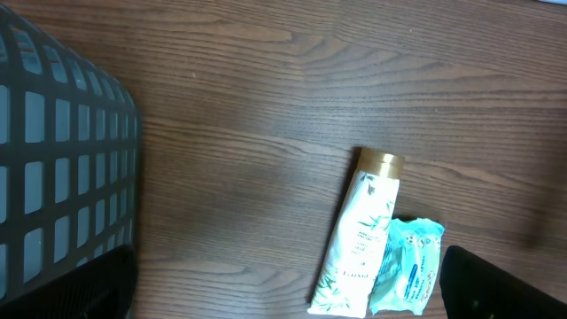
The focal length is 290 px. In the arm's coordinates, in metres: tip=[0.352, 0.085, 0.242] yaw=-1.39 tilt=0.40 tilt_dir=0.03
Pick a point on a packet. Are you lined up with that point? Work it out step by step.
Packet: pixel (404, 283)
Going straight down, the gripper lands at: (270, 176)
Gap right in the image: about 0.154 m
Gap up in the image: about -0.121 m
Image right, in the arm's axes = (cos(yaw), sin(yaw)) = (cos(-1.39), sin(-1.39)) = (0.180, -0.984)
Image up, in the arm's axes = (-sin(yaw), cos(yaw)) = (0.984, 0.180)
Move = gap right * image right + gap up * image up = 0.154 * (0.180, -0.984) + (-0.121) * (0.984, 0.180) = (-0.091, -0.173) m
New position = tip + move = (0.352, 0.085) + (-0.091, -0.173) = (0.261, -0.088) m
Length of the move = sqrt((-0.091)^2 + (-0.173)^2) = 0.195 m
Lined up (within 0.02 m)? 0.195 >= 0.02, so no
